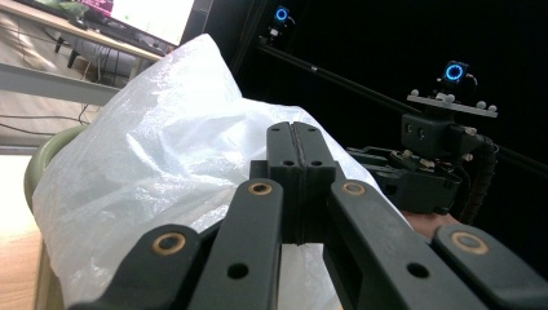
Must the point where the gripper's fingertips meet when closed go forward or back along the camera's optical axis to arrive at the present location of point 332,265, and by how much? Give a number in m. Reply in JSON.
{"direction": "back", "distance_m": 0.026}

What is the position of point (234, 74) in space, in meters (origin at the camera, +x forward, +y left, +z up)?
(1.620, 0.227, 0.467)

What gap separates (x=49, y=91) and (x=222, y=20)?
1.078 m

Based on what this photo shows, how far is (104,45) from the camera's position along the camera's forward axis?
4.414 ft

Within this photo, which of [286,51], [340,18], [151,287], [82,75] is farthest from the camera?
[82,75]

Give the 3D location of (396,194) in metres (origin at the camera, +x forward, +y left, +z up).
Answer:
(0.214, -0.094, -0.030)

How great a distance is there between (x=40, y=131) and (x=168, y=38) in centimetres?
98.6

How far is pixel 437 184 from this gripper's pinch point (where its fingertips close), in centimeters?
16.0

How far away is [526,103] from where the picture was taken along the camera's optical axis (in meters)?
0.970

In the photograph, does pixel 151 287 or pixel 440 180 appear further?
pixel 440 180

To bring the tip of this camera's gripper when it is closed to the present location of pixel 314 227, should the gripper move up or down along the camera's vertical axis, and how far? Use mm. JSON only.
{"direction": "down", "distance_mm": 29}

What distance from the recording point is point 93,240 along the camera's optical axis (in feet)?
0.342

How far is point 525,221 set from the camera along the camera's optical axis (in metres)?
1.002

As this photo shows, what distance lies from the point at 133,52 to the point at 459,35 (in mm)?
1516

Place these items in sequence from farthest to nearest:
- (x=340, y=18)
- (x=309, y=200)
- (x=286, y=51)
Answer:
(x=286, y=51), (x=340, y=18), (x=309, y=200)

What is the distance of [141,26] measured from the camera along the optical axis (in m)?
1.741

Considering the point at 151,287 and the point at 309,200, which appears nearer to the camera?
the point at 151,287

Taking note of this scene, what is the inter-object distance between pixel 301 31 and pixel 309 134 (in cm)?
159.3

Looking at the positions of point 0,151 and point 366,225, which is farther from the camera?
point 0,151

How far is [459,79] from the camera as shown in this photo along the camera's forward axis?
1027mm

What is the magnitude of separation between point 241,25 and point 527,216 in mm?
1596

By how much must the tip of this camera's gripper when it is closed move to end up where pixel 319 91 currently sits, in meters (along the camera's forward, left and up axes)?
(1.321, -0.230, 0.321)

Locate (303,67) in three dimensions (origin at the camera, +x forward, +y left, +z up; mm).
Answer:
(1387, -145, 432)

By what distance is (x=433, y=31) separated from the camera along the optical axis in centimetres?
114.3

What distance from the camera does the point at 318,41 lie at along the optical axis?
148.2 cm

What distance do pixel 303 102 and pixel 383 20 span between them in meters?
0.531

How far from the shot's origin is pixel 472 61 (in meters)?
1.066
